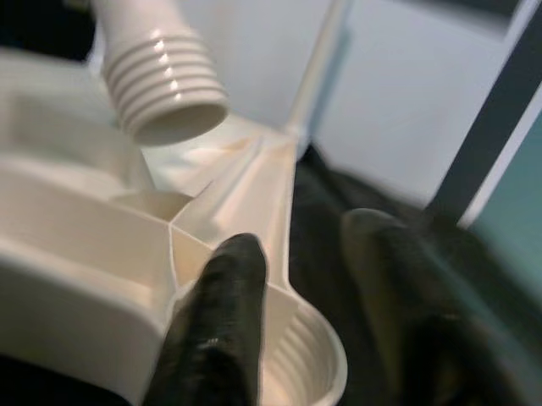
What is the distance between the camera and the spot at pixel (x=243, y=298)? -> 0.067m
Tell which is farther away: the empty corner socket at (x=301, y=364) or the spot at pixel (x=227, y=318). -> the empty corner socket at (x=301, y=364)
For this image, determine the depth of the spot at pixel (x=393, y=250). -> 0.071m
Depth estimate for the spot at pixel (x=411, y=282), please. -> 0.064m
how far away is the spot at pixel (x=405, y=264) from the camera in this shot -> 0.067m
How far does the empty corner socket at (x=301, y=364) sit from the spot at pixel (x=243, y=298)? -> 0.059m
